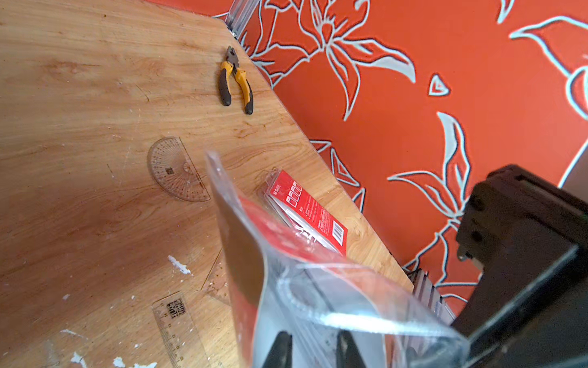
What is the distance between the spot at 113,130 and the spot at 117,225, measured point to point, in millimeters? They're about 117 mm apart.
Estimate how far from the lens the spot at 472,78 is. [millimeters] It's about 476 mm away.
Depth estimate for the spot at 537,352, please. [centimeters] It's about 8 cm away.
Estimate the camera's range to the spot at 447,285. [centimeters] Estimated at 60 cm.
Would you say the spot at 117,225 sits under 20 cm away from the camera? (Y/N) N
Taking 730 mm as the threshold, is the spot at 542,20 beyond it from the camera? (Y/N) N
